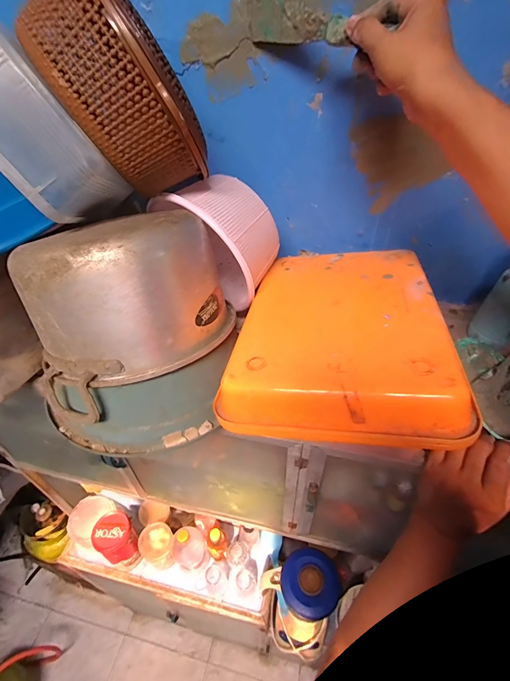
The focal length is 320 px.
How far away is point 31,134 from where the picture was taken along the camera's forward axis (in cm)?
29.9

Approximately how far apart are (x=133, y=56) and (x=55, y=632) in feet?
7.525

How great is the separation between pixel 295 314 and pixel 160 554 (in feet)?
2.828

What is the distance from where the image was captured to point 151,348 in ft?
1.153

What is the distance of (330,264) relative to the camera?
0.517 meters

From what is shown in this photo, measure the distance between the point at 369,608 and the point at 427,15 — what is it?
0.604 metres

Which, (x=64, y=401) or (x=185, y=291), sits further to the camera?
(x=64, y=401)

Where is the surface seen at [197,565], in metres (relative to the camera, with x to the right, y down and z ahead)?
(-0.164, 0.639, 0.914)

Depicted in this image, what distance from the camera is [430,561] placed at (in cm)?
37.9

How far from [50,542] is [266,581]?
1.000 m

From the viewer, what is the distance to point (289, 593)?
744 mm

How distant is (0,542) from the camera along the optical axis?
1.678 meters

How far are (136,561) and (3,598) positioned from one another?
4.381ft

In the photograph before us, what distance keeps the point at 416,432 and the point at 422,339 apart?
0.097m

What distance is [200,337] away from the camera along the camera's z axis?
381mm

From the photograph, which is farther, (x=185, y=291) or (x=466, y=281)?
(x=466, y=281)

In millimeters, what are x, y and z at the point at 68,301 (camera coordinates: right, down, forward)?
(-186, -39, 319)

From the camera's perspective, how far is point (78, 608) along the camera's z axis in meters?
1.671

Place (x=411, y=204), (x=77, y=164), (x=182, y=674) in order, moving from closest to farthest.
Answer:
(x=77, y=164) < (x=411, y=204) < (x=182, y=674)

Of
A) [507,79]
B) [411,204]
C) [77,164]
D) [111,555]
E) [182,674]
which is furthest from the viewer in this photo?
[182,674]

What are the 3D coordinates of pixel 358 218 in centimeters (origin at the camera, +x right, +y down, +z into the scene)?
(16.9, -19.8, 52.4)

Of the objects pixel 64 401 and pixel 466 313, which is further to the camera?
pixel 466 313

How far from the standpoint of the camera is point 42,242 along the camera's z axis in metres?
0.323
